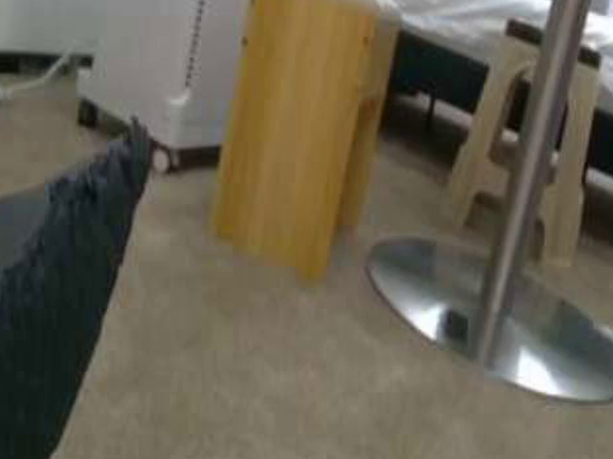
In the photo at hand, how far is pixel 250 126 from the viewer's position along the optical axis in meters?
1.123

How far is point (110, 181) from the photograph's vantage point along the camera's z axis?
114mm

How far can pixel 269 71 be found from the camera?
1090mm

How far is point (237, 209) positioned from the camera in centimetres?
116.8

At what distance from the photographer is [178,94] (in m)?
1.383
